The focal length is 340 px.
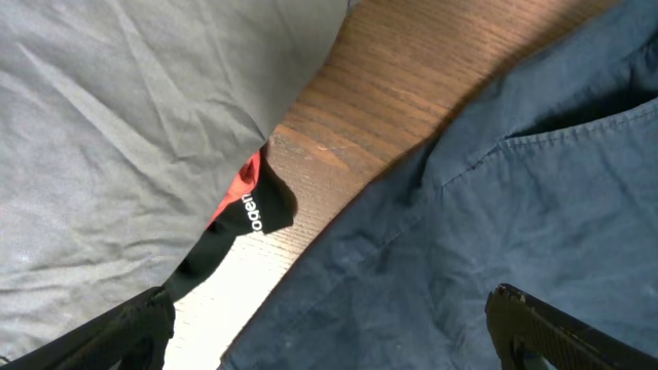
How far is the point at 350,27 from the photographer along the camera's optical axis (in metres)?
0.24

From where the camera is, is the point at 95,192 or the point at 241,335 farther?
the point at 241,335

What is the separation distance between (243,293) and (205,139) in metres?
0.12

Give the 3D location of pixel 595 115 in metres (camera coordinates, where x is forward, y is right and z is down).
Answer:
(0.252, 0.202, -0.053)

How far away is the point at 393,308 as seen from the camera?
0.871ft

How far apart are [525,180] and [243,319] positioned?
24.5cm

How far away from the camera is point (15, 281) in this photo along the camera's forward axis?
198mm

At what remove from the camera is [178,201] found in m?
0.20

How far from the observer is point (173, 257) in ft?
0.65

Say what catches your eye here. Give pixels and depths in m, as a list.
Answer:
- black strip (252, 215): 0.230 m

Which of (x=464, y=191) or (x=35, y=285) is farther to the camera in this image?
(x=464, y=191)

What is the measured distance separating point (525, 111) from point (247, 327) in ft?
0.88

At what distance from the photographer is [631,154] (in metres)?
0.26

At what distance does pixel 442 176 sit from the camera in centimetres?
25.2

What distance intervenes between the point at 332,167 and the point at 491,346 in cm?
19.9

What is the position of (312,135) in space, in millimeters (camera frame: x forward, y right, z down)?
(248, -14, -37)

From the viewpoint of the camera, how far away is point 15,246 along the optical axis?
196 millimetres
